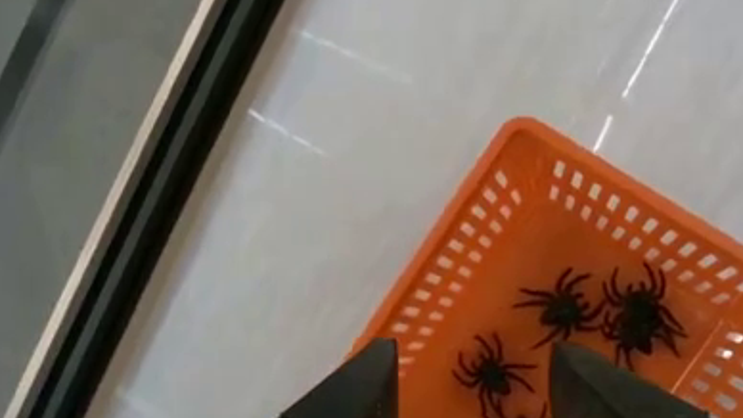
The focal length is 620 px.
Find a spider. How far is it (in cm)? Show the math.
Pixel: (640, 321)
Edge pixels: (602, 327), (663, 305)
Apparent size = √((663 − 602)² + (327 − 305)²) = 65 px
Actual size ≈ 2.4 cm
Depth = focal length × actual size / apparent size = 620 × 2.4 / 65 = 22.9 cm
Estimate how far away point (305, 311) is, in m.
0.274
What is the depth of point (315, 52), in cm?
28.1
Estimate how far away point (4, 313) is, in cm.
133.2
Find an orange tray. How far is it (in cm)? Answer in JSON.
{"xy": [548, 213], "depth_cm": 24.5}
